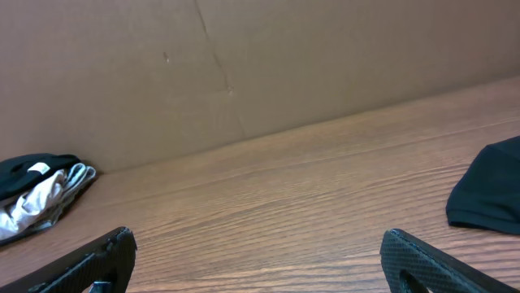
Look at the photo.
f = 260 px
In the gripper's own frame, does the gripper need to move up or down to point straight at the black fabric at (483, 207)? Down
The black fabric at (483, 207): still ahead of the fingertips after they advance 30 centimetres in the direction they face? No
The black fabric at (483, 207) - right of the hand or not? Yes
